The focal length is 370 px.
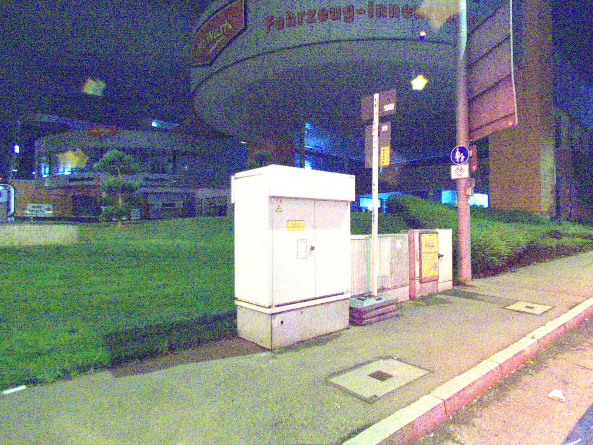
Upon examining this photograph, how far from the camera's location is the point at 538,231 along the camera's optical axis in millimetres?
14047

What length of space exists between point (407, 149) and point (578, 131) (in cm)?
1963

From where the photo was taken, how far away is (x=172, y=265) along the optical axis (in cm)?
667

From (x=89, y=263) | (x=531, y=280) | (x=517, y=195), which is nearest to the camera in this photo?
(x=89, y=263)

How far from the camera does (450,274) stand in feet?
23.8

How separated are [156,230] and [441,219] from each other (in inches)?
344

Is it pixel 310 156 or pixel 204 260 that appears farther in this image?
pixel 310 156

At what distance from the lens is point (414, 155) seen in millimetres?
54983

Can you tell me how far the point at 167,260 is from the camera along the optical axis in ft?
22.8

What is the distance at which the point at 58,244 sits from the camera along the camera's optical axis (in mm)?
6594

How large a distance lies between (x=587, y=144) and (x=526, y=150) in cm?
2244

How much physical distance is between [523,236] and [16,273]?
1284 centimetres

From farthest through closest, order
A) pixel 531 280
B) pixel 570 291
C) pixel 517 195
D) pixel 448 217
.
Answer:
pixel 517 195 → pixel 448 217 → pixel 531 280 → pixel 570 291

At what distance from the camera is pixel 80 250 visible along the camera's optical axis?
257 inches

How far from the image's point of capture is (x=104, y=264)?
604cm

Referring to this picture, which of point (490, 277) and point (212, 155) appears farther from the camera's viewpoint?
point (212, 155)

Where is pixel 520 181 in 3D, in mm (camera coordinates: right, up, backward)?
(15063, 2649, -24114)

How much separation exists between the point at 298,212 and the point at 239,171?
848 millimetres

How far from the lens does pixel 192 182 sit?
50752mm

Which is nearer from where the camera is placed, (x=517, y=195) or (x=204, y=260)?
(x=204, y=260)

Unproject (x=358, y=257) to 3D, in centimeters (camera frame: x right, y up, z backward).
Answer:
(92, -50, -539)

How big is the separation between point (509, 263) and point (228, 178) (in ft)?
154

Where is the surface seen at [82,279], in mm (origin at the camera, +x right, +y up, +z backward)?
(-3060, -780, -5411)
